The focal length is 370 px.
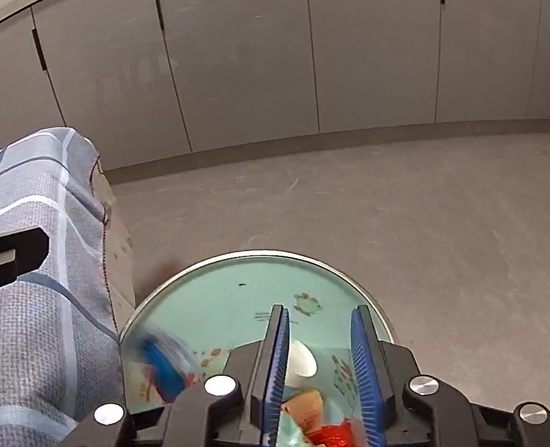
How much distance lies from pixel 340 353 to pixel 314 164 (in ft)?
2.96

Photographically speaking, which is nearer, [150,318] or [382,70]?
[150,318]

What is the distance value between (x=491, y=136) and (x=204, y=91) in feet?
3.45

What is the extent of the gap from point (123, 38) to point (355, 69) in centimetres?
71.9

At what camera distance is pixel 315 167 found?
117.1 centimetres

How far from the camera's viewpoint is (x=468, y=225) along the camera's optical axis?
872 mm

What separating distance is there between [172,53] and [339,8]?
0.50 metres

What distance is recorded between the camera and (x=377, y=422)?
0.07 metres

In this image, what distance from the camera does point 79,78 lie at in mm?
996

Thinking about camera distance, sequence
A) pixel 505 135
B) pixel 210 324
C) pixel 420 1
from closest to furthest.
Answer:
pixel 210 324, pixel 420 1, pixel 505 135

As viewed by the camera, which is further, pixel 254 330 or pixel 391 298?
pixel 391 298

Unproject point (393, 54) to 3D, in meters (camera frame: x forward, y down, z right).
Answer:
(1.001, -0.524, 0.352)

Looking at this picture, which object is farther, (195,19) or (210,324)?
(195,19)

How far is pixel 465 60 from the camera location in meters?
1.00

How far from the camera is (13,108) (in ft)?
3.36

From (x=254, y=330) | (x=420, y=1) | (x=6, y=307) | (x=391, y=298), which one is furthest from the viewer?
(x=420, y=1)

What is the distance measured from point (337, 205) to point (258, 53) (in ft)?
1.65

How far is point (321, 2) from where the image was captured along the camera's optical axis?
0.90 metres

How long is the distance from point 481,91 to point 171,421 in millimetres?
1339

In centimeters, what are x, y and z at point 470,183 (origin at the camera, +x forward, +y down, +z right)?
(100.5, -12.6, 59.4)

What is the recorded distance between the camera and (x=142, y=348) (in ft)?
0.93

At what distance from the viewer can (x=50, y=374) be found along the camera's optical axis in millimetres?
156

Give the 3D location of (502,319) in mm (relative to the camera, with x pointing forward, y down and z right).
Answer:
(642, 204, 473)
